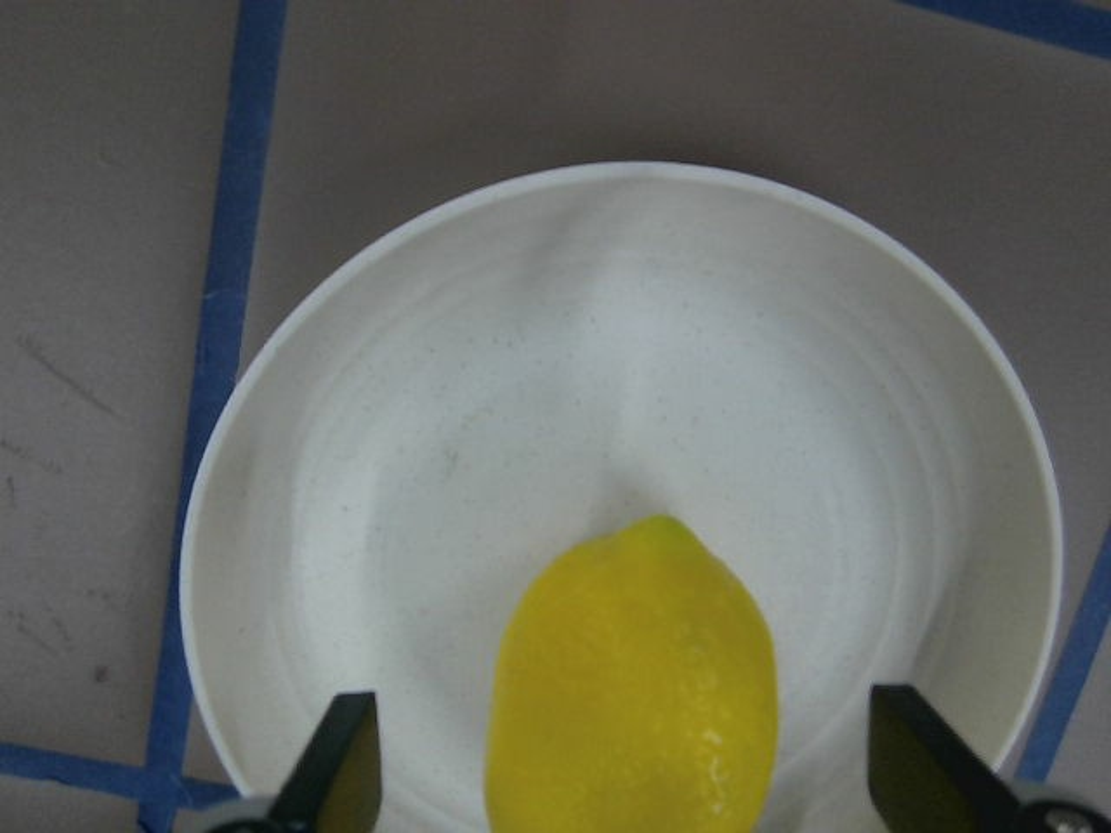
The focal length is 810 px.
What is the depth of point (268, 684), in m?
0.19
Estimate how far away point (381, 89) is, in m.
0.18
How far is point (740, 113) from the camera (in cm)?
18.2
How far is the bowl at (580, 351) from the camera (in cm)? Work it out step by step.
True span ≈ 18.6 cm
Edges: (191, 498), (1056, 498)
Span in pixels = 1056 - 191 = 865 px
Depth = focal length × true span / span in pixels = 810 × 18.6 / 865 = 17.4 cm
